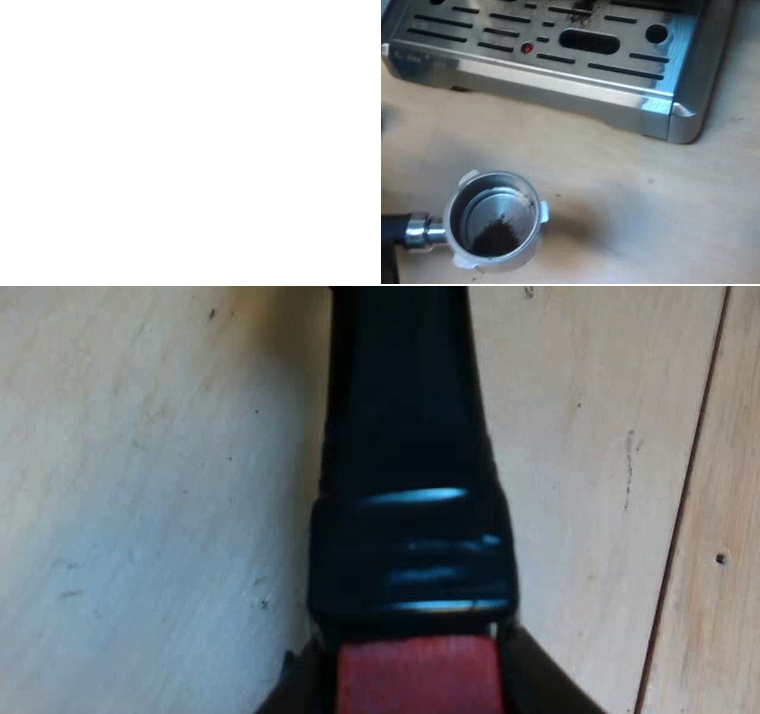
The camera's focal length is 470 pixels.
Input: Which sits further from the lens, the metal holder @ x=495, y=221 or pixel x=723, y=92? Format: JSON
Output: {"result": "pixel x=723, y=92"}
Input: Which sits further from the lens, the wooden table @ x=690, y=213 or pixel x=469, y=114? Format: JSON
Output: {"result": "pixel x=469, y=114"}
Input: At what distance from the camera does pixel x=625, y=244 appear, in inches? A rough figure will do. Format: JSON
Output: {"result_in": 16}
